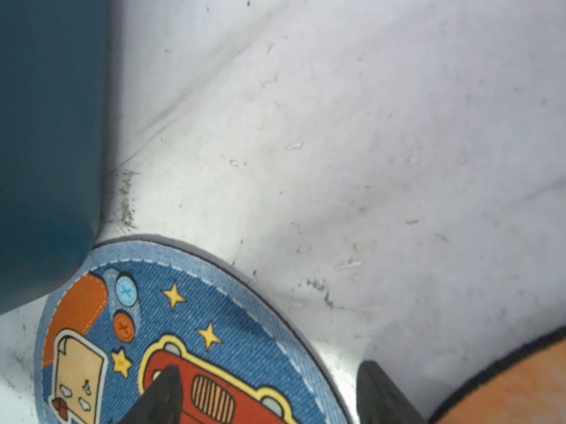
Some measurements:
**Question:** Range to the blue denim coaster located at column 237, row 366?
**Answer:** 114 mm

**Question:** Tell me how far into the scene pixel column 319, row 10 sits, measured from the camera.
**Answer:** 96 mm

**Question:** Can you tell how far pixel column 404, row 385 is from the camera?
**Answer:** 96 mm

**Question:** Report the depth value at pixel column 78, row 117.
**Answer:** 102 mm

